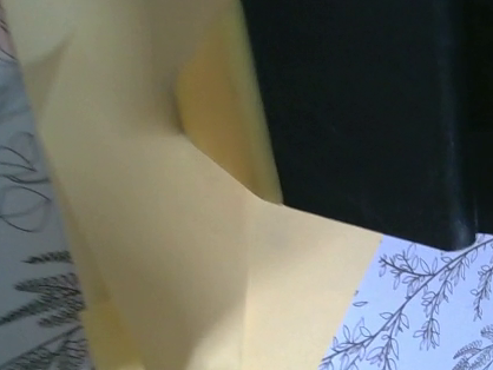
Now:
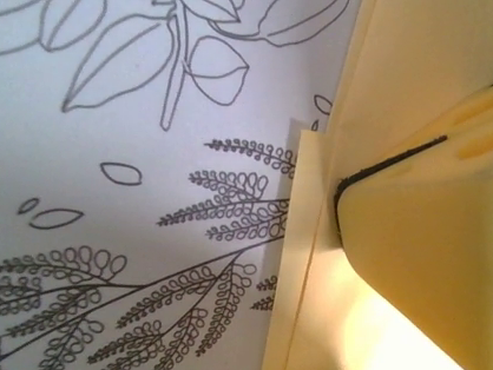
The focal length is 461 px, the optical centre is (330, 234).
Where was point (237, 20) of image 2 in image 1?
[33, 170]
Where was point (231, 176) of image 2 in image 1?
[52, 279]
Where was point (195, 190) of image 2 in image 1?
[22, 295]
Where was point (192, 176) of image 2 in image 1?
[18, 286]
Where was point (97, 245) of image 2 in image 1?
out of view
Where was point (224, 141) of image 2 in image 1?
[40, 256]
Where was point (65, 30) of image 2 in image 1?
out of view
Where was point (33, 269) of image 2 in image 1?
out of view
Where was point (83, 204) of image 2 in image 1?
out of view
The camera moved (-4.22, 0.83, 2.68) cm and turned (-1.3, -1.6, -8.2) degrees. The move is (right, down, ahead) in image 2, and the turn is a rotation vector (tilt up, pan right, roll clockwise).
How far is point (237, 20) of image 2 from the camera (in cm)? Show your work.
Match in image 1: (33, 170)
Lens distortion: small
Corrected for the turn = (33, 170) rotated by (1.3, 1.6, 8.2) degrees = (62, 120)
Disparity in x = 62 - 237 = -175 px
Pixels from centre = 62 - 330 = -268 px
Depth = (focal length * move right - pixels from centre * move ahead) / disparity = (461 * (-4.22) - (-268) * 2.68) / (-175) = (-1945.42 - (-718.24)) / (-175) = -1227.18 / (-175) = 7.0 cm
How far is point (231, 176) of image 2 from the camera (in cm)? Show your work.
Match in image 1: (52, 279)
Lens distortion: small
Corrected for the turn = (52, 279) rotated by (1.3, 1.6, 8.2) degrees = (67, 229)
Disparity in x = 67 - 231 = -164 px
Pixels from centre = 67 - 330 = -263 px
Depth = (focal length * move right - pixels from centre * move ahead) / disparity = (461 * (-4.22) - (-263) * 2.68) / (-164) = (-1945.42 - (-704.84)) / (-164) = -1240.58 / (-164) = 7.6 cm
